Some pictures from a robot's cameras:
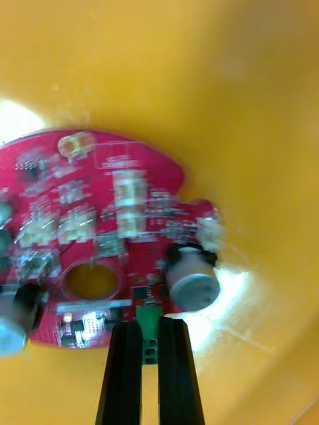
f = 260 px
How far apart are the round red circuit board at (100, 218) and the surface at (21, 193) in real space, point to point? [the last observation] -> 2.7 cm
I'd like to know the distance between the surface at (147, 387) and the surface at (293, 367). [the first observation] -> 7.3 cm
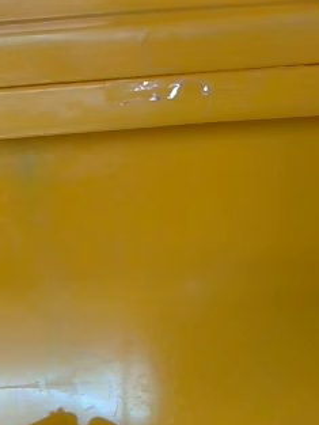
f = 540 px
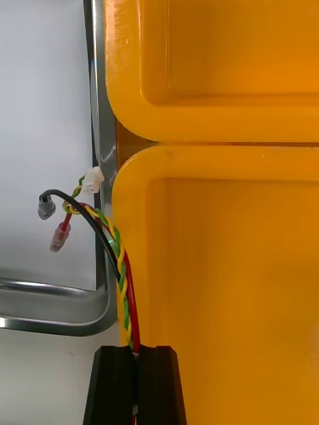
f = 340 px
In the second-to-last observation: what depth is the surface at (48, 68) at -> 15.9 cm
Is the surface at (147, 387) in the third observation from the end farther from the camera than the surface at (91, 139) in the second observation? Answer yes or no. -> no
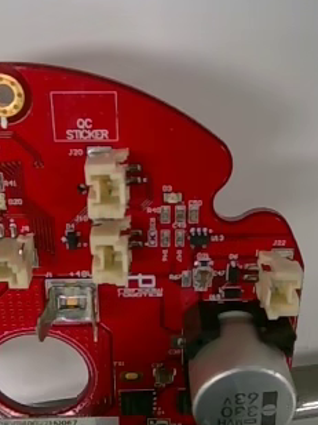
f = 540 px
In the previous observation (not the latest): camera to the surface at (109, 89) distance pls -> 14.4 cm
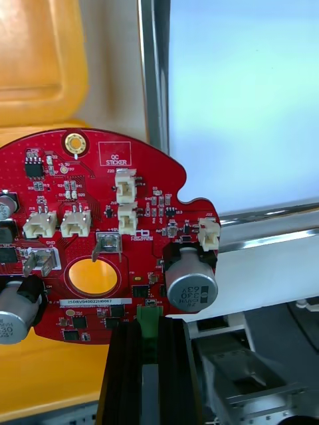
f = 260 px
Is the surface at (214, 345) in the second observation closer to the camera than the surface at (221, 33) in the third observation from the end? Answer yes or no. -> no
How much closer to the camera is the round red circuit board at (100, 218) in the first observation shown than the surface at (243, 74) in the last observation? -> 14.3 cm
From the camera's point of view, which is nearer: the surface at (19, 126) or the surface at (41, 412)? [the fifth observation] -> the surface at (19, 126)
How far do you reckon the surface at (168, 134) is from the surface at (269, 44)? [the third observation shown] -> 9.3 cm
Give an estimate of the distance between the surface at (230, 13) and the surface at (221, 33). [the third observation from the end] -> 1.1 cm
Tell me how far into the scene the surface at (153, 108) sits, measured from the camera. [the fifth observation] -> 21.4 cm
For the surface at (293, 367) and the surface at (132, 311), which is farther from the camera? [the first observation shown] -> the surface at (293, 367)
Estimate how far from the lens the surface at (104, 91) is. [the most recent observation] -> 22.1 cm
